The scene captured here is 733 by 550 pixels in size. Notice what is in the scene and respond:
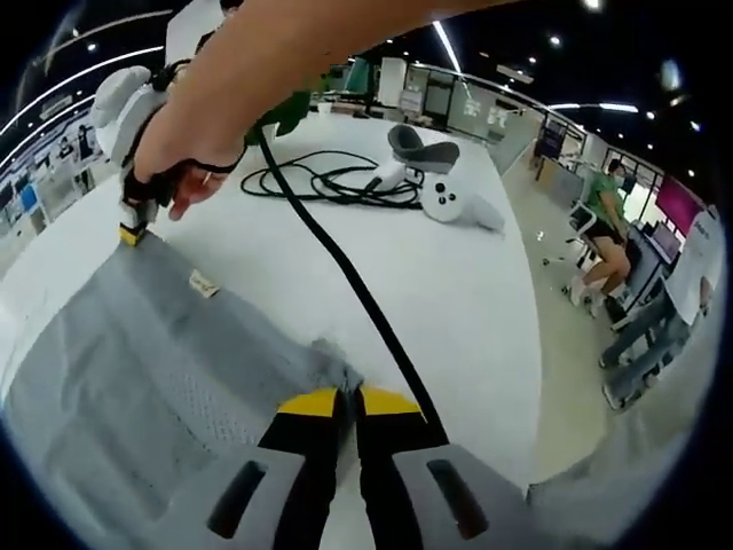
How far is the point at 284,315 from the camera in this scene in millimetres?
187

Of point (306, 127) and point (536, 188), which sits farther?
point (536, 188)

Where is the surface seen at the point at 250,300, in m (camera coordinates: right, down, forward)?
(-0.092, 0.018, 0.192)

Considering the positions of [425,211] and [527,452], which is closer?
[527,452]

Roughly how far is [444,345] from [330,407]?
0.12 m

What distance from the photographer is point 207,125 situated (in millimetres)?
96

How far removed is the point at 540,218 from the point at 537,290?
1757 millimetres

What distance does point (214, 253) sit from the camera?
0.754 feet

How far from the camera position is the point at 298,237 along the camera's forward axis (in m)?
0.26

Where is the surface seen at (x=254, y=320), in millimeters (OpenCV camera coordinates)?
(-78, 31, 170)

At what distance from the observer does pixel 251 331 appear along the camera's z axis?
158mm

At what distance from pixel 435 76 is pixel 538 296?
6106mm

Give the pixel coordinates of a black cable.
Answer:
(344,269)

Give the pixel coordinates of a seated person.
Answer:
(605, 224)

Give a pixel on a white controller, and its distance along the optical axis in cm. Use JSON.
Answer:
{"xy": [447, 201], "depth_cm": 31.1}

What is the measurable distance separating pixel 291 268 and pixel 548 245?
280.8 centimetres

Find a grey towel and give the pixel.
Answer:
(149, 356)

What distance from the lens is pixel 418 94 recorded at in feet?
16.24

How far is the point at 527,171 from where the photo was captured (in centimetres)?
415.1

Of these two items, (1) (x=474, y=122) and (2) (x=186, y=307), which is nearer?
(2) (x=186, y=307)

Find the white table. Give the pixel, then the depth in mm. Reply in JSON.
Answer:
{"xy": [481, 287], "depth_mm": 238}

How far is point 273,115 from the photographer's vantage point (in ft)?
1.07

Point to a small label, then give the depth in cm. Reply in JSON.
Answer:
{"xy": [203, 283], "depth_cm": 19.2}
